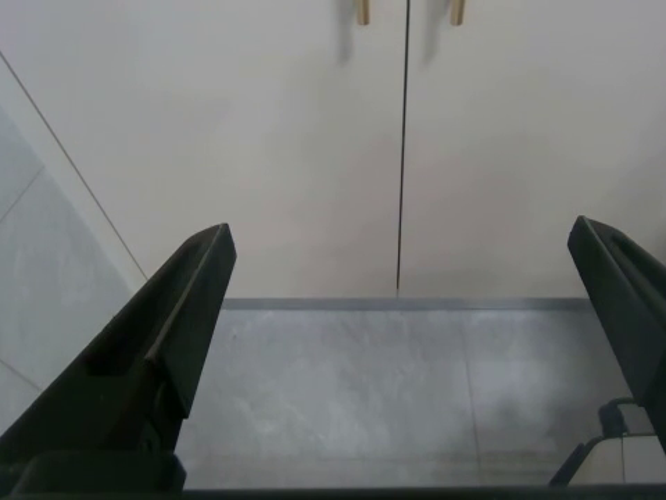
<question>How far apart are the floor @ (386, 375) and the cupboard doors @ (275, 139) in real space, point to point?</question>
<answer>The real-world distance between the floor @ (386, 375) and the cupboard doors @ (275, 139) is approximately 43.0 cm.</answer>
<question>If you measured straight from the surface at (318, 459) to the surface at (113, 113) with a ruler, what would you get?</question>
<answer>The actual distance between the surface at (318, 459) and the surface at (113, 113) is close to 52.2 cm.</answer>
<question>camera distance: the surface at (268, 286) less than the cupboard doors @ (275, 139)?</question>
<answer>nope</answer>
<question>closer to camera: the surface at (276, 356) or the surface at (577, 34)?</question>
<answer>Looking at the surface at (276, 356) and the surface at (577, 34), the camera sits closer to the surface at (577, 34).</answer>
